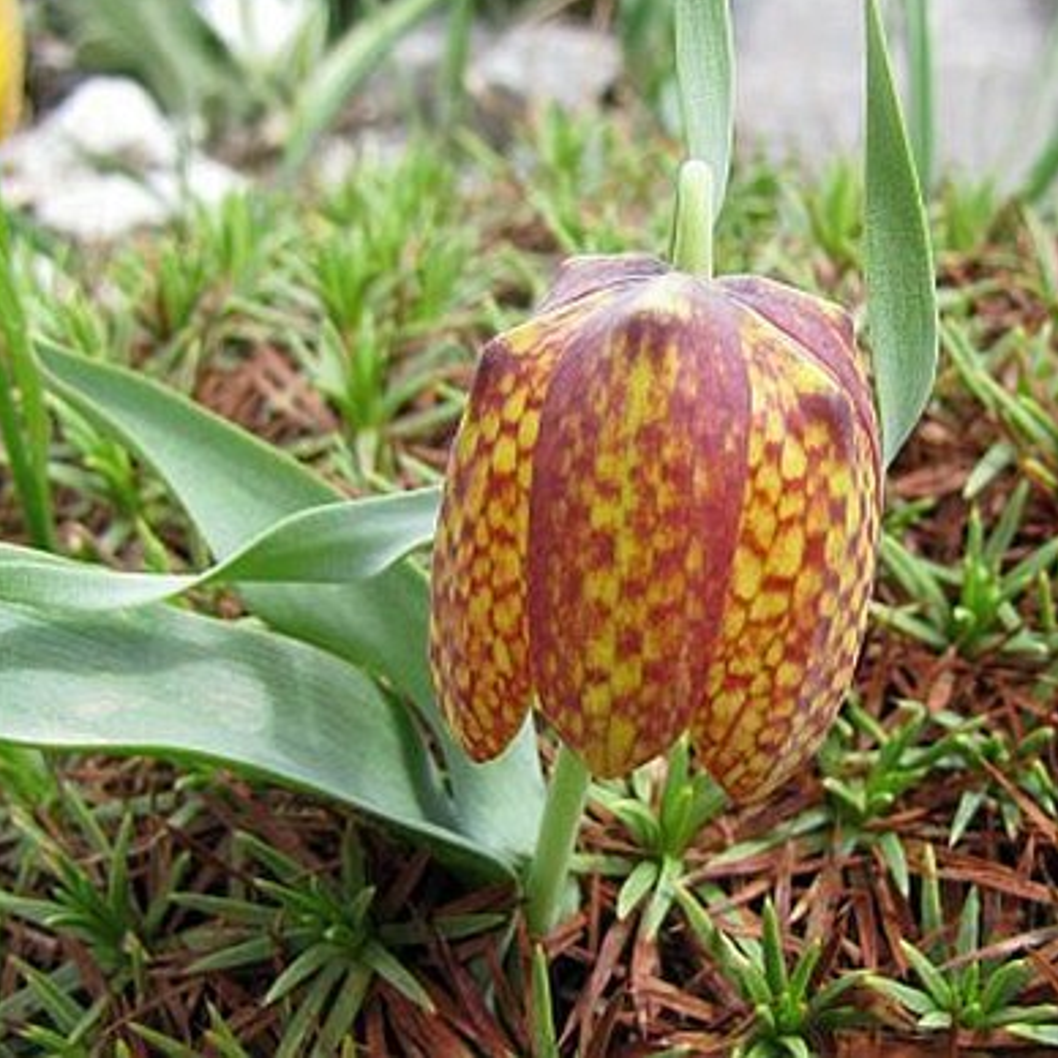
Question: distance from camera to the flower stem seen at 557,841 in metres? Digits only.
Answer: 0.253

Question: For the log: distance between the flower stem seen at 557,841 and the flower petal seen at 633,519 in metres? Digits only.
Answer: 0.045

Question: Looking at this photo, what's the depth of the surface at 514,852 in metres? Digits only.
Answer: 0.266

